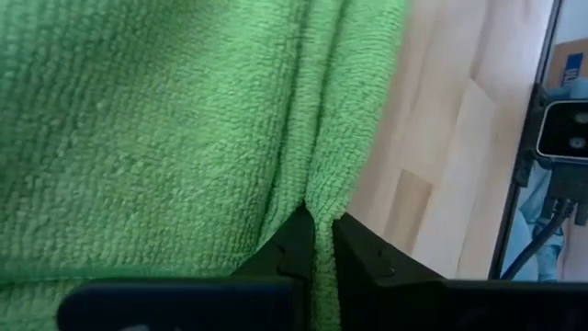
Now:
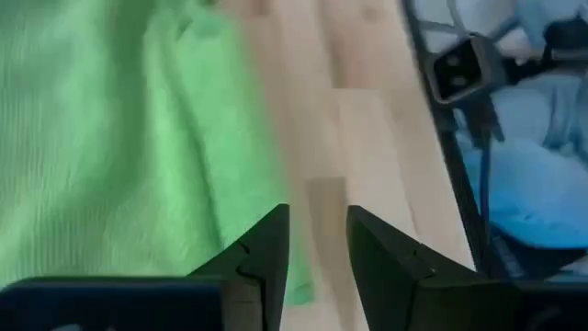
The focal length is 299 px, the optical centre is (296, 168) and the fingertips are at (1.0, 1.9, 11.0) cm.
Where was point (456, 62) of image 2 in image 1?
[586, 121]
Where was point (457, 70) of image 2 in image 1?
[581, 130]
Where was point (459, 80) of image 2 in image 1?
[577, 141]
